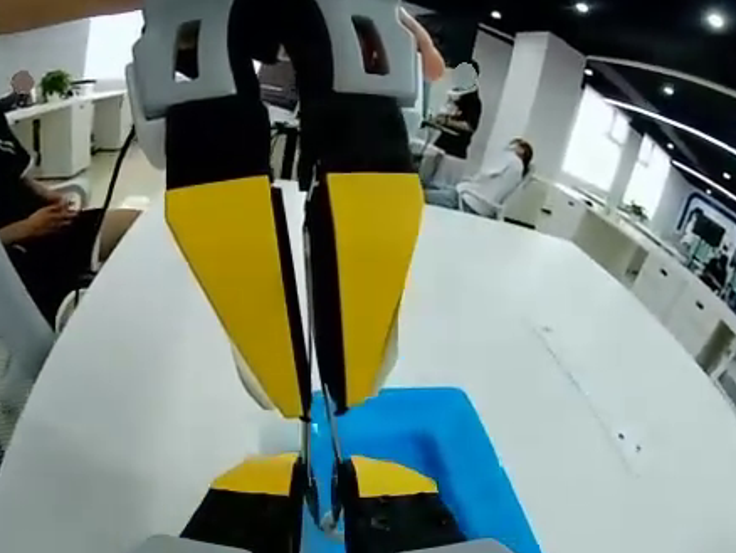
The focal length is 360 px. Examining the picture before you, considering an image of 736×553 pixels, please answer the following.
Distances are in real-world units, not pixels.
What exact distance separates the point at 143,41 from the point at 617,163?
6.053m

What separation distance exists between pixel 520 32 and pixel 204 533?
17.166 feet

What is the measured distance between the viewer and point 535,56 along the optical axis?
3.350 m

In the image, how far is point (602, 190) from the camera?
4.455 m

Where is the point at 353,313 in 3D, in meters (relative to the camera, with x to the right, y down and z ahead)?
(-0.003, 0.007, 0.068)

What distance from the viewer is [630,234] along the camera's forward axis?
2405 mm

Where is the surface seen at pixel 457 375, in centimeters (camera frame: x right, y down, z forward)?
(9.3, 10.0, 34.6)

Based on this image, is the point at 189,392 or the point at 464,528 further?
the point at 189,392

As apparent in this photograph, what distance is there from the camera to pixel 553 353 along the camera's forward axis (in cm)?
43.2

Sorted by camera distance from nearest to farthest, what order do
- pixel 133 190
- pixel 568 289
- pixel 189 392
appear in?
pixel 189 392, pixel 568 289, pixel 133 190

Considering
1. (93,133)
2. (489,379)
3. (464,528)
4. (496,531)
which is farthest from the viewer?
(93,133)

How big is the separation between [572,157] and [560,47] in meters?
1.515

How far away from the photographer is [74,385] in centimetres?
19.8

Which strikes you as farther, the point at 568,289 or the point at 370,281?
the point at 568,289

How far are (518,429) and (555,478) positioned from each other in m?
0.064

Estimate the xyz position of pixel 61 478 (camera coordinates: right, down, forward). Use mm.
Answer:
(-193, 129, 135)

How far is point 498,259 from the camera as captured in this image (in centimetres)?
67.1

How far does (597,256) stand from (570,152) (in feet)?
7.123

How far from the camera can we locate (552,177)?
159.70 inches

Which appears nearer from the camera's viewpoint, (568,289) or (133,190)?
(568,289)

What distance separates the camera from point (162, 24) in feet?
0.214

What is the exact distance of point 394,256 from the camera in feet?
0.232

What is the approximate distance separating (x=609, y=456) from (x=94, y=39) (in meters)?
5.403
